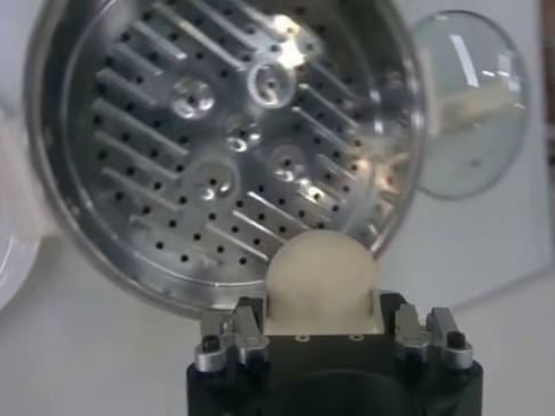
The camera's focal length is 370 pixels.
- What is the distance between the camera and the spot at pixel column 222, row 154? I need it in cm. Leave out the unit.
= 34
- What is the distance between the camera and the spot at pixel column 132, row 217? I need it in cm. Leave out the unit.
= 32
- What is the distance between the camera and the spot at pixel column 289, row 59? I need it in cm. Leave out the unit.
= 34
